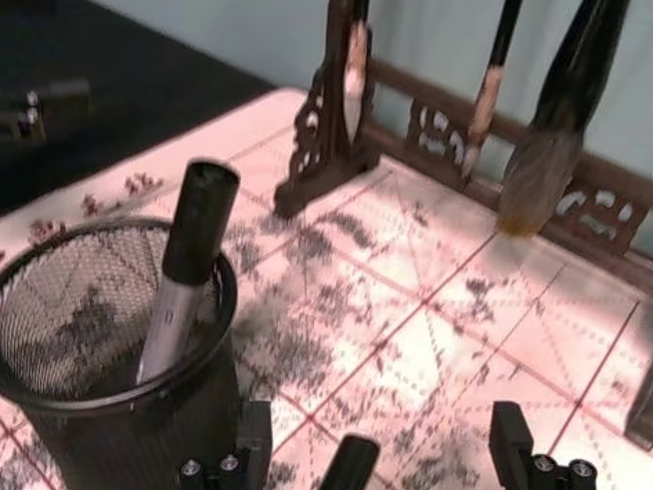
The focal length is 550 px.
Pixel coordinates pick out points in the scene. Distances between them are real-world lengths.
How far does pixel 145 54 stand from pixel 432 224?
35.0 cm

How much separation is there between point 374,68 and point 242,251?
136mm

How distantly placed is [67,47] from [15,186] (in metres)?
0.227

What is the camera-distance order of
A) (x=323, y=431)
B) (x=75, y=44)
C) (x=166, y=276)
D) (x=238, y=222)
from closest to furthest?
(x=166, y=276) < (x=323, y=431) < (x=238, y=222) < (x=75, y=44)

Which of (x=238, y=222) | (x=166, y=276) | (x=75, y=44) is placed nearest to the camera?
(x=166, y=276)

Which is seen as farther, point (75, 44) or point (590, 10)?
point (75, 44)

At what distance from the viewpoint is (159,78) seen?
0.508 metres

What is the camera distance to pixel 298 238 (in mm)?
355

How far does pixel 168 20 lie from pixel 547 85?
1.530ft

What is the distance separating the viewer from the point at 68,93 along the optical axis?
0.267 metres

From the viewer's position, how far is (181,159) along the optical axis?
415 mm

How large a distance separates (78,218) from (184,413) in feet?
0.707

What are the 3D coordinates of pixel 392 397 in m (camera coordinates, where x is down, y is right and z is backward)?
(0.077, 0.033, -0.271)

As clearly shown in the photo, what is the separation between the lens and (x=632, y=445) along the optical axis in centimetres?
25.5

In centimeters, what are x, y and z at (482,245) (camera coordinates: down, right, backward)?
(0.0, 10.3, -35.5)

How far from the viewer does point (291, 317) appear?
307mm

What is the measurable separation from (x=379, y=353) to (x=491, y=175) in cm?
15.1

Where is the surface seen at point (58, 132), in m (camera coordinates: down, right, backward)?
(-0.089, -0.209, -0.437)

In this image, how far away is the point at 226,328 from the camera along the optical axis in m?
0.186

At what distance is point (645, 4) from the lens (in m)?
0.296

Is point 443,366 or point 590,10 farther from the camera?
point 443,366

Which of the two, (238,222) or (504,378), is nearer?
(504,378)

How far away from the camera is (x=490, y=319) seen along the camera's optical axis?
0.309m
